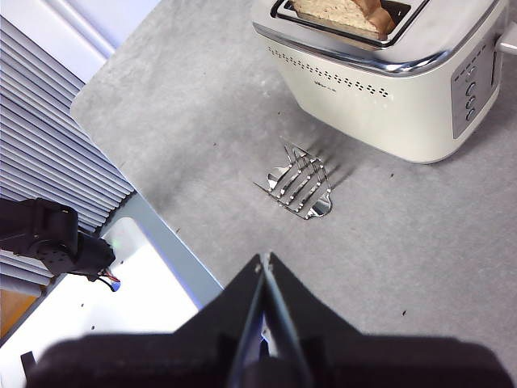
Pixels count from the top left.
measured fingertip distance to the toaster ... 26.0cm
